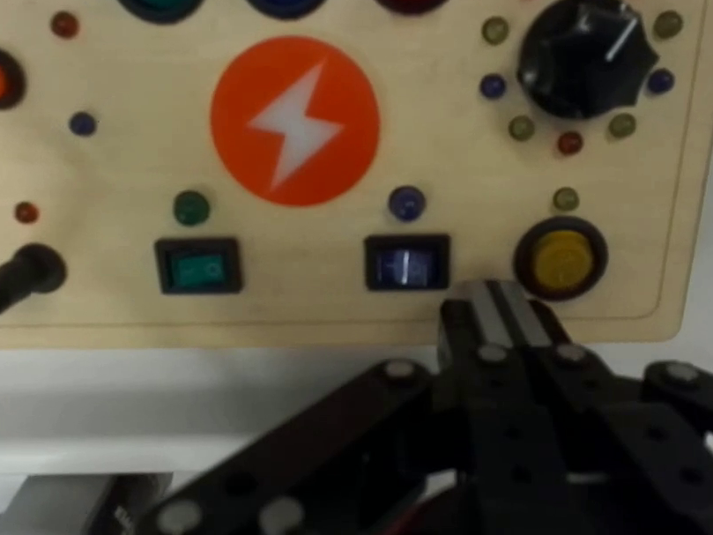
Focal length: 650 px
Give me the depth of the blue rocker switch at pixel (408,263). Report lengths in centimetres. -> 15.9
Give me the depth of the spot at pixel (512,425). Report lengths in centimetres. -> 9.9
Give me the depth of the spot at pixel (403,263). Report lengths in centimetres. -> 15.9
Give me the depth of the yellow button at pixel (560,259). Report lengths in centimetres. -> 15.3
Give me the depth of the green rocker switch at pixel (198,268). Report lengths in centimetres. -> 16.3
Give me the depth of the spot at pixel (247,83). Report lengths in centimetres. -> 14.6
